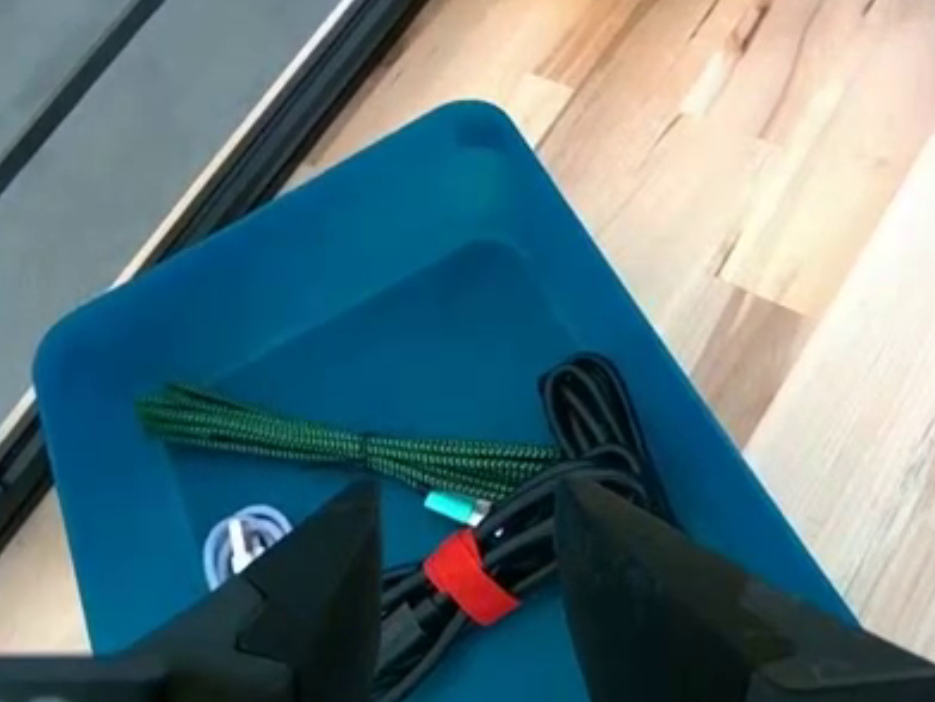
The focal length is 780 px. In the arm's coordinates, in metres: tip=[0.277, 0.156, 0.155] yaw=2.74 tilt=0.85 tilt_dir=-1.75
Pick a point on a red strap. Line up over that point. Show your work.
Red strap: pixel (451, 567)
Spot straight below the gripper: (561, 662)
Gap right in the image ~ -0.029 m
Gap up in the image ~ 0.024 m
Image right, in the arm's axes = (cos(yaw), sin(yaw)) = (cos(2.74), sin(2.74)) = (-0.920, 0.391)
Image up, in the arm's axes = (-sin(yaw), cos(yaw)) = (-0.391, -0.920)
Move = gap right * image right + gap up * image up = -0.029 * (-0.920, 0.391) + 0.024 * (-0.391, -0.920) = (0.017, -0.033) m
New position = tip + move = (0.277, 0.156) + (0.017, -0.033) = (0.294, 0.123) m
Length of the move = sqrt(0.017**2 + (-0.033)**2) = 0.037 m
Lined up to begin with (within 0.02 m)? 0.037 >= 0.02, so no
